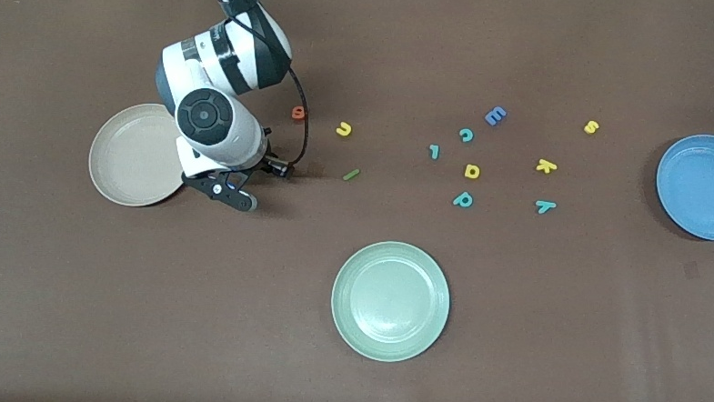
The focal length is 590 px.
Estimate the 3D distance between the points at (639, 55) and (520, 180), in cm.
36.2
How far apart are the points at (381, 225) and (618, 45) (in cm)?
59.8
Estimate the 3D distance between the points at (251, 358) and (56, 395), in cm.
32.1
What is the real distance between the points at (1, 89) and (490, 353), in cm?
105.7
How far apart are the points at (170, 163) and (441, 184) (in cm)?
50.5
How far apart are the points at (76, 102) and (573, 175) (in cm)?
96.3
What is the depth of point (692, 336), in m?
1.010
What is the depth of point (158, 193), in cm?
108.1
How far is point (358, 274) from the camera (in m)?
1.039
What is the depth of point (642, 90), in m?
1.161
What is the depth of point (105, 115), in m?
1.141
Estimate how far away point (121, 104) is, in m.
1.151
